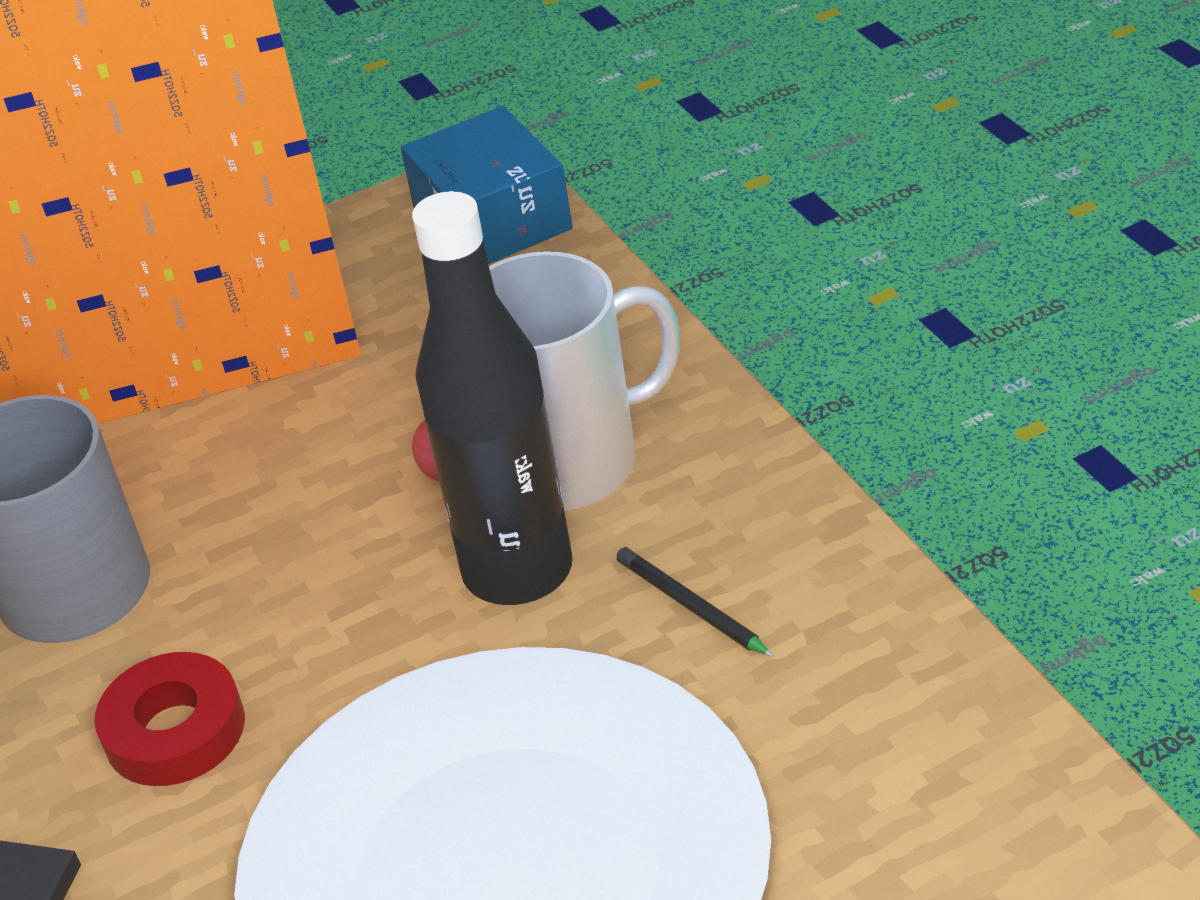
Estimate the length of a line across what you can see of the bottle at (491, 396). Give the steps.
True size ≈ 5.9 cm
Edges: (423, 409), (542, 387)
Apparent size = √((542 − 423)² + (409 − 387)²) = 121 px
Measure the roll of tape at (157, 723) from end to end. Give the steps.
True size ≈ 7.0 cm
Edges: (103, 747), (237, 690)
Apparent size = √((237 − 103)² + (747 − 690)²) = 146 px
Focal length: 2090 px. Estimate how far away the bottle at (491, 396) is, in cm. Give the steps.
Distance from the camera = focal length × true size ÷ apparent size = 2090 × 5.9 ÷ 121 = 101.9 cm
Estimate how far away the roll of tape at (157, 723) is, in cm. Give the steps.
Distance from the camera = focal length × true size ÷ apparent size = 2090 × 7.0 ÷ 146 = 100.2 cm
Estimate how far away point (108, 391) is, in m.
1.22
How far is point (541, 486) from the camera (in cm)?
104.4
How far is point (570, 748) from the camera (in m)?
1.00
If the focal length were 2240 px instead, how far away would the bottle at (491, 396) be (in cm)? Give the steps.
Distance from the camera = focal length × true size ÷ apparent size = 2240 × 5.9 ÷ 121 = 109.2 cm
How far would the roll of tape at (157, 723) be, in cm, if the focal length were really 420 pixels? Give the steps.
Distance from the camera = focal length × true size ÷ apparent size = 420 × 7.0 ÷ 146 = 20.1 cm
